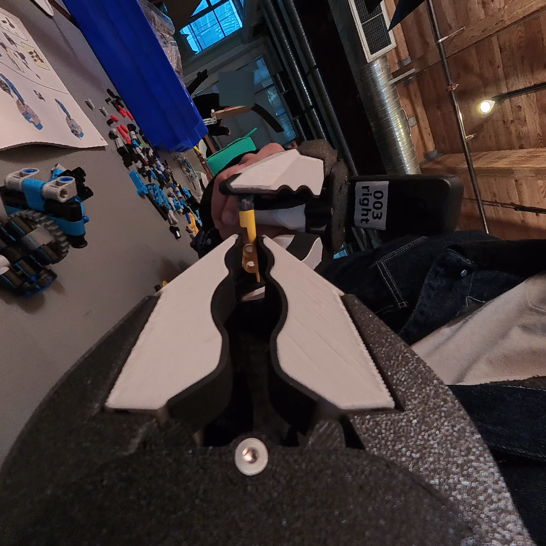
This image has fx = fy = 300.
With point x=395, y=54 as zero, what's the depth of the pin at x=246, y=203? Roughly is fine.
Looks like -3562 mm.

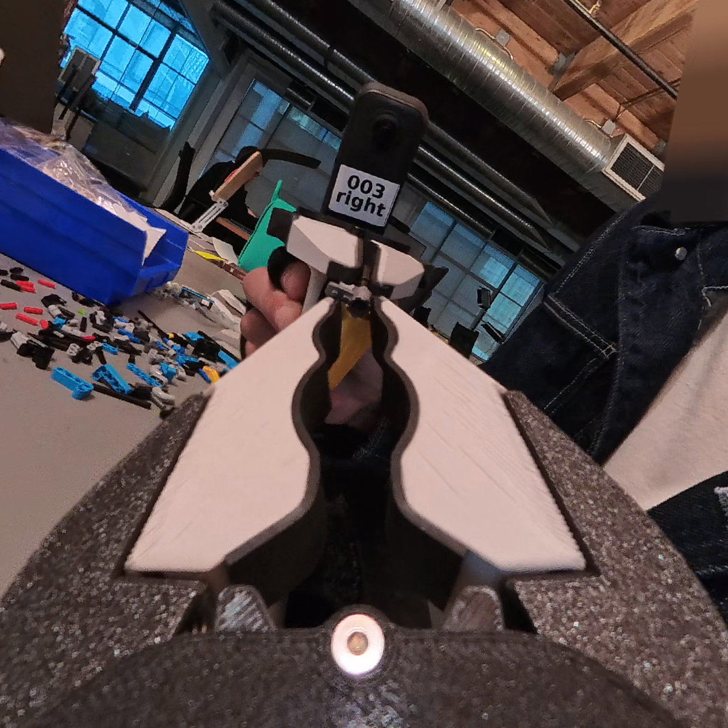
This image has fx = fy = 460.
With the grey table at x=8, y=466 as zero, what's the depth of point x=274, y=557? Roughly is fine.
Looks like -185 mm.

